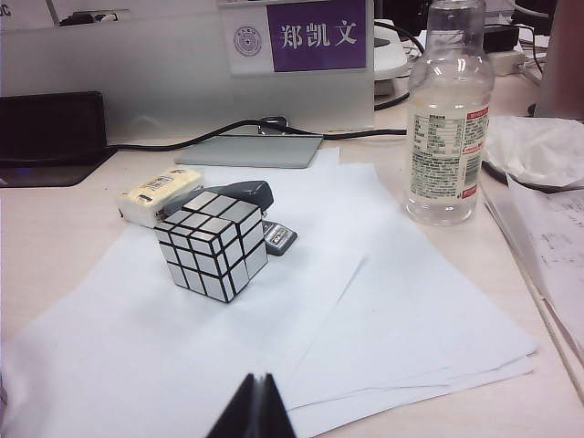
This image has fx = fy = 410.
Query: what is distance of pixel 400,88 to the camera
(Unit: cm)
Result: 69.3
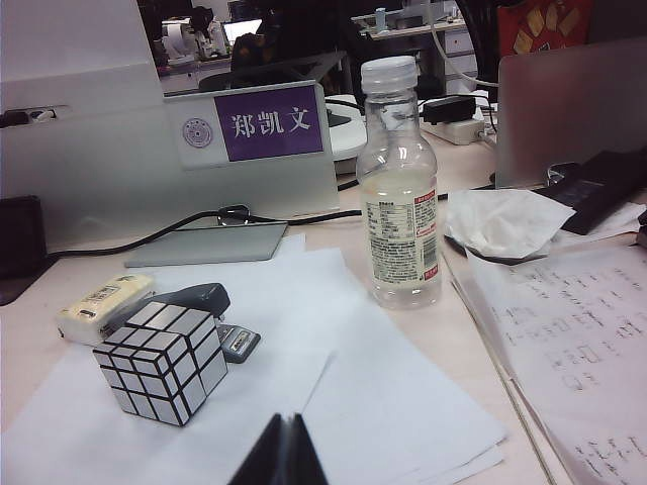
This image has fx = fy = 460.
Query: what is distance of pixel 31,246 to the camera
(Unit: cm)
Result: 58.8
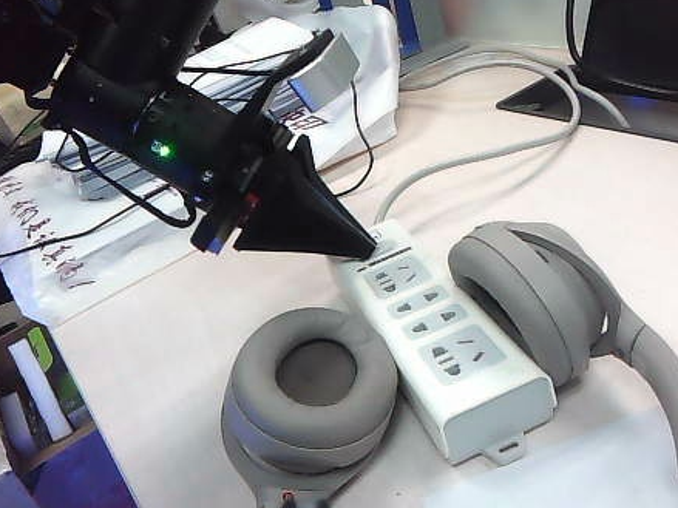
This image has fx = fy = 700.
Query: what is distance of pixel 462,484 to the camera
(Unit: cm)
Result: 31.7
